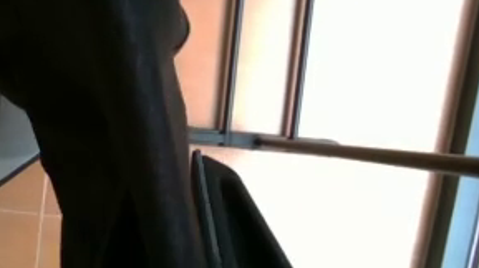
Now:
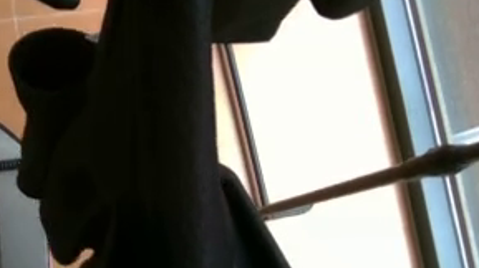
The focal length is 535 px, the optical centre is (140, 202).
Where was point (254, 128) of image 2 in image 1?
[311, 50]
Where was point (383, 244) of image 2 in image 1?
[398, 213]
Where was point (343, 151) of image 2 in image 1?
[396, 105]
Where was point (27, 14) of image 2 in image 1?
out of view
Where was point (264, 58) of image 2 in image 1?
out of view
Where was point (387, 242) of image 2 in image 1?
[402, 213]
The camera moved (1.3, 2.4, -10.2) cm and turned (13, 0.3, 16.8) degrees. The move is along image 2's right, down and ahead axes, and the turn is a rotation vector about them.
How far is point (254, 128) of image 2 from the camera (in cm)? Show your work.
Match in image 1: (311, 50)
Lens distortion: small
Without the rotation = (311, 50) rotated by (-13, -0.3, -16.8) degrees = (269, 134)
Parallax in x = 269 - 254 = 15 px
Pixels from centre = 269 - 140 = 129 px
Depth = (focal length * move right - pixels from centre * move ahead) / parallax = (535 * 1.3 - 129 * (-10.2)) / 15 = (695.5 - (-1315.8)) / 15 = 2011.3 / 15 = 134.1 cm
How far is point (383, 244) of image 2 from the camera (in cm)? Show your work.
Match in image 1: (398, 213)
Lens distortion: small
Without the rotation = (398, 213) rotated by (-13, -0.3, -16.8) degrees = (408, 258)
Parallax in x = 408 - 383 = 25 px
Pixels from centre = 408 - 140 = 268 px
Depth = (focal length * move right - pixels from centre * move ahead) / parallax = (535 * 1.3 - 268 * (-10.2)) / 25 = (695.5 - (-2733.6)) / 25 = 3429.1 / 25 = 137.2 cm
